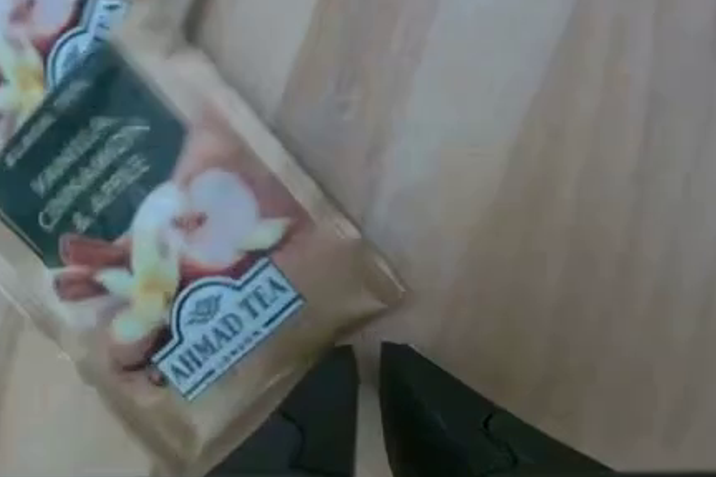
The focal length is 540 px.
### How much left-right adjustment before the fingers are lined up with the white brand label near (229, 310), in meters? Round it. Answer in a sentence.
Relative to the jaws, the side-to-side position of the white brand label near (229, 310) is 0.03 m to the left.

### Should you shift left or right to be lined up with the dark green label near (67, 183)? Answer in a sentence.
Relative to the end effector, the dark green label near (67, 183) falls on the left.

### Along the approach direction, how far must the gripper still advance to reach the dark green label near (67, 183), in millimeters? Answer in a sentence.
Ignoring sideways offset, the dark green label near (67, 183) is ahead of the fingertips along the gripper's axis by 18 mm.

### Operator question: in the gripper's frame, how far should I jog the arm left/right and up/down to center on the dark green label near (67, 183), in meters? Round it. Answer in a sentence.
Aligning the claw with the dark green label near (67, 183) in the tool frame takes 0.06 m to the left and 0.03 m up.

